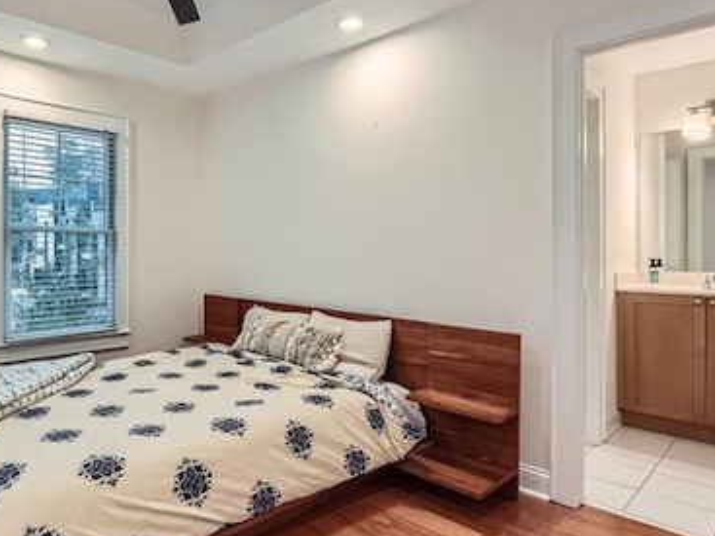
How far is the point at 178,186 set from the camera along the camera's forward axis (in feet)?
14.4

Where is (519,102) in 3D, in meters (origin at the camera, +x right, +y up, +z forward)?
(0.77, 0.83, 2.90)

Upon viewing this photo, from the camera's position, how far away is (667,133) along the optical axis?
14.4 feet

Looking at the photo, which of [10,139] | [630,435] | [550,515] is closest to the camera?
[550,515]

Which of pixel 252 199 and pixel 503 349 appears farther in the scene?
pixel 252 199

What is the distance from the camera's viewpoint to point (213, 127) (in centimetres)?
446

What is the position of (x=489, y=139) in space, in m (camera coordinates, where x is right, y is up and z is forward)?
(0.65, 0.67, 3.00)

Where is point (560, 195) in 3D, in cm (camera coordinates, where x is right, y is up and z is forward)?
(92, 34, 279)

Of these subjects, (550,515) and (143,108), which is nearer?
(550,515)

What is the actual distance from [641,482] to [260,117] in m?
3.26

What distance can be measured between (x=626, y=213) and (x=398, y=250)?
1.86 meters

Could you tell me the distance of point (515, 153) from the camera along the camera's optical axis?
9.59ft

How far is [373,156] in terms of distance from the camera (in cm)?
345

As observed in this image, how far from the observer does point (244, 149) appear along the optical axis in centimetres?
422

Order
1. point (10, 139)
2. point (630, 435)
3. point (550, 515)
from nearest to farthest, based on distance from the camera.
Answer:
point (550, 515)
point (10, 139)
point (630, 435)

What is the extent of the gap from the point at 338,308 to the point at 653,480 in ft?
6.18

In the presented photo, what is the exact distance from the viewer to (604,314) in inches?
154

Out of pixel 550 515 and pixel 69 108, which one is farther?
pixel 69 108

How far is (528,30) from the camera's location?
2.86 metres

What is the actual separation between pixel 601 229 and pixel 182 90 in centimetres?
319

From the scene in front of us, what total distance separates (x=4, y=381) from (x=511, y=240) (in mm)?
2577

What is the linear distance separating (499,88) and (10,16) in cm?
267

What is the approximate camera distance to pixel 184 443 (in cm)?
201
